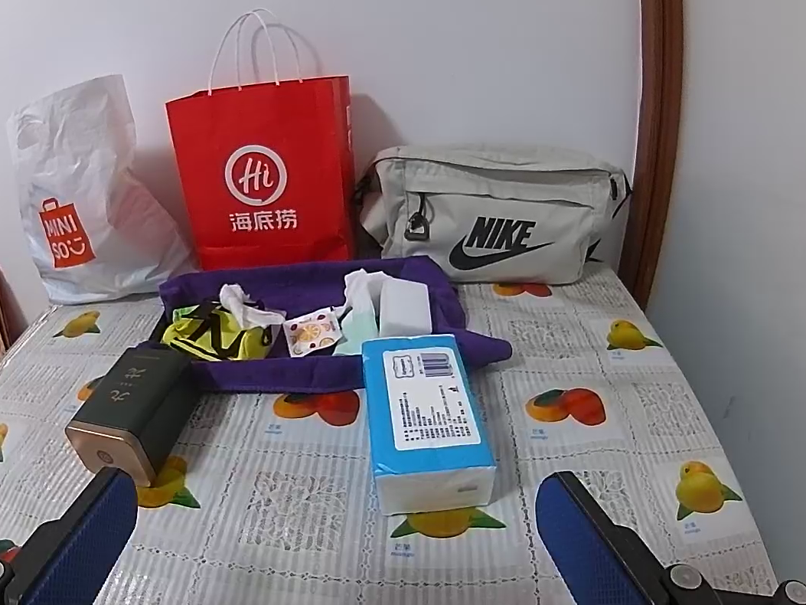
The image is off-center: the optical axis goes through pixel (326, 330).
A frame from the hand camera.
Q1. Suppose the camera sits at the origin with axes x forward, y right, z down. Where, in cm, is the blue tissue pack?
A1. (32.4, 6.7, 8.6)

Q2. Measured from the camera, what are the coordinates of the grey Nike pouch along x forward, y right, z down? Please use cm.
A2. (57.5, 20.5, -15.8)

